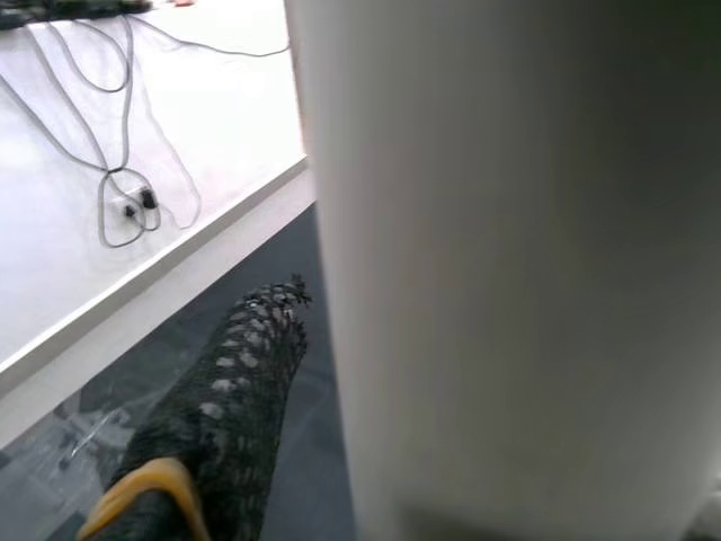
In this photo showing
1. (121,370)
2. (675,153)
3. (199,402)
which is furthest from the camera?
(121,370)

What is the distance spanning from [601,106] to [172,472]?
0.06 meters

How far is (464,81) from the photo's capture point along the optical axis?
0.04 metres

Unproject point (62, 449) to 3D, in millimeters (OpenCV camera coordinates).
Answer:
(-155, 95, 229)

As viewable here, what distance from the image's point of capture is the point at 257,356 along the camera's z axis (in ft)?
0.23

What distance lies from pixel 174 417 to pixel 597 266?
55 millimetres

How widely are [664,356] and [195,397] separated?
58mm

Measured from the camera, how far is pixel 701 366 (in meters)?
0.05

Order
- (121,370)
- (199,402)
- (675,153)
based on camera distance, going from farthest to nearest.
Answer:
1. (121,370)
2. (199,402)
3. (675,153)

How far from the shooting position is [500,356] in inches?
1.91

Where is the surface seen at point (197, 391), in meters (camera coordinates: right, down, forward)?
(-0.024, 0.018, 0.065)

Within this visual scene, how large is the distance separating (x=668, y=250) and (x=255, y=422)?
0.06m

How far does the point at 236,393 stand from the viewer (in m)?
0.07

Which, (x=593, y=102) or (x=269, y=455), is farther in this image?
(x=269, y=455)

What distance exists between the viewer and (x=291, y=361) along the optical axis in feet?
0.24

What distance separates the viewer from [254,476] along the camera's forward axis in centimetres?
6.2

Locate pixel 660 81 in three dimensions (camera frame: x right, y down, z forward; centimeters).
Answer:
(2.4, -1.5, 3.7)

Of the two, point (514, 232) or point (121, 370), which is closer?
point (514, 232)

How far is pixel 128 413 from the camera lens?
24.6cm

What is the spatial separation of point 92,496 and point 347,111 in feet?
0.78

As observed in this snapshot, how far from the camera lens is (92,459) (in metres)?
0.22

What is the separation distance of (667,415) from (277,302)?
0.06 m

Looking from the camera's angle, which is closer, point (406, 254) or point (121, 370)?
point (406, 254)
